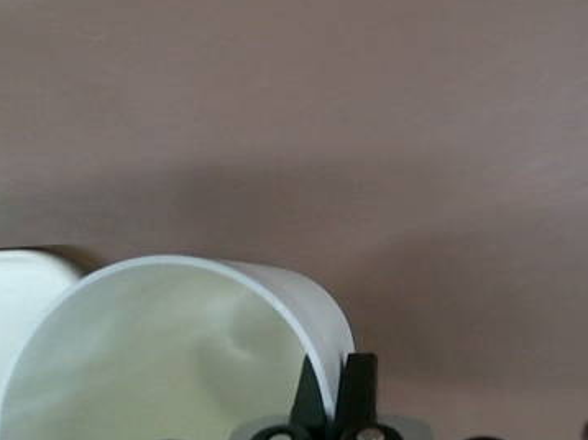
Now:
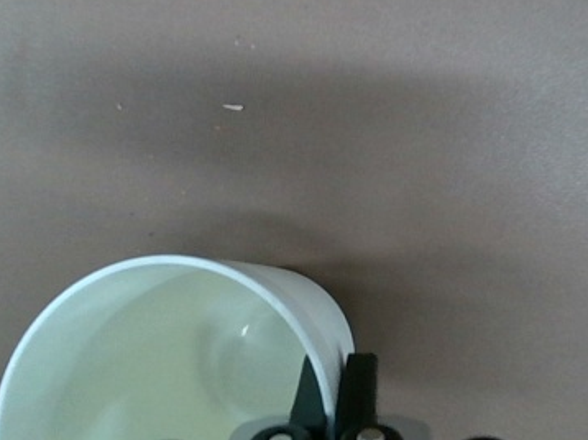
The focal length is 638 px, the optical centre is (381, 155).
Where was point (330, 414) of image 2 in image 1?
on the gripper
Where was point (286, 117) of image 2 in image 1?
out of view
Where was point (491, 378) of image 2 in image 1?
out of view
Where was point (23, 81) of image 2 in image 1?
out of view
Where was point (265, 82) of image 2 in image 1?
out of view
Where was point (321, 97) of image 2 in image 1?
out of view
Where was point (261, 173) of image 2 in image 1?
out of view
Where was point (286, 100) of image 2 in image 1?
out of view
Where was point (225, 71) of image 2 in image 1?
out of view
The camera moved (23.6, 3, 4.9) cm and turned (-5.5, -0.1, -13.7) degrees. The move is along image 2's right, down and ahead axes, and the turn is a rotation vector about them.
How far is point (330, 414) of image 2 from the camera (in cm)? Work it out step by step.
Same point in image 1: it moves with the camera, so can't triangulate
Estimated depth: about 13.4 cm
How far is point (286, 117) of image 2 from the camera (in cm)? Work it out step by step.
Same point in image 1: out of view, so can't triangulate
Estimated depth: about 20.9 cm
